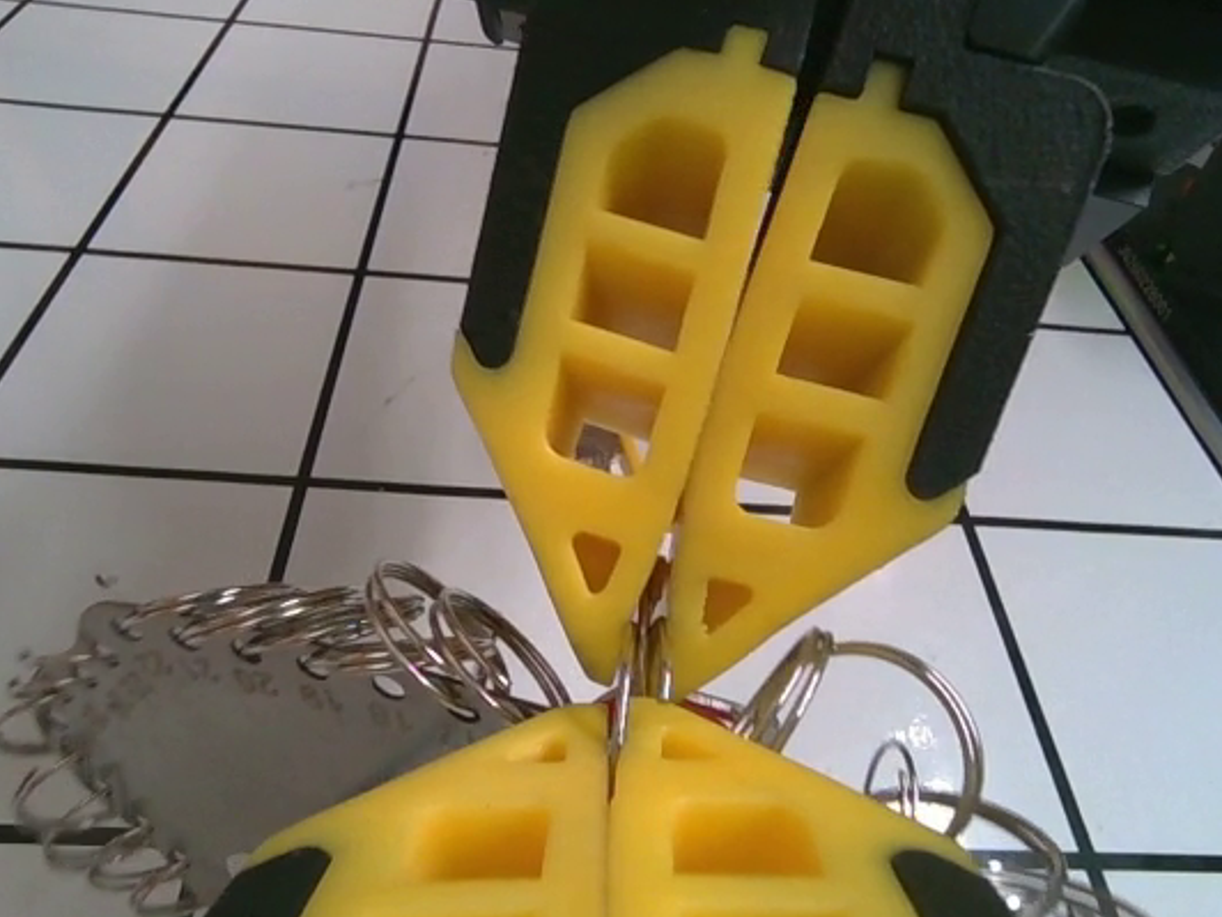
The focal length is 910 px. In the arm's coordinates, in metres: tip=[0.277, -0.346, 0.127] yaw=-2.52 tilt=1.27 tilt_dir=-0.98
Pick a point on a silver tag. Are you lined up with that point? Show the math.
Silver tag: at (212, 745)
Spot straight below the gripper: below the picture
Offset right in the picture ≈ -0.077 m
Offset up in the picture ≈ 0.050 m
Picture right, in the arm's axes = (cos(yaw), sin(yaw)) = (cos(-2.52), sin(-2.52)) = (-0.813, -0.582)
Picture up, in the arm's axes = (-sin(yaw), cos(yaw)) = (0.582, -0.813)
Move = offset right × picture right + offset up × picture up = -0.077 × (-0.813, -0.582) + 0.050 × (0.582, -0.813) = (0.092, 0.004) m
Target = tip + move = (0.277, -0.346) + (0.092, 0.004) = (0.369, -0.342) m
Distance to move = √(0.092² + 0.004²) = 0.092 m
Lined up (within 0.02 m)? 0.092 ≥ 0.02, so no
